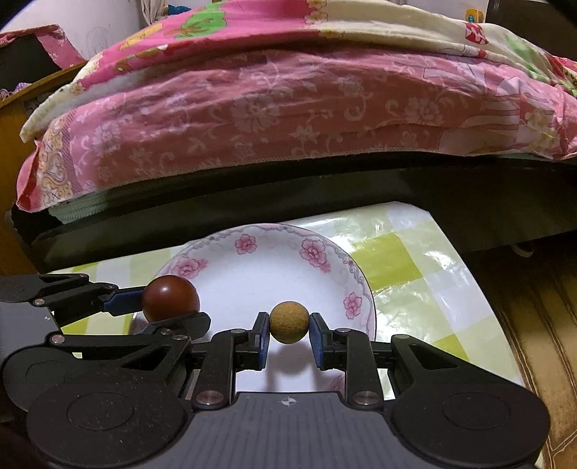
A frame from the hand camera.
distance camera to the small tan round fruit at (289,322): 13cm
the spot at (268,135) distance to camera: 23cm
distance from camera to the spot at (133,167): 23cm
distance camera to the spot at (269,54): 20cm
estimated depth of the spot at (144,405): 5cm
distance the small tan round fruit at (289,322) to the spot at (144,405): 9cm
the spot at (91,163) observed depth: 23cm
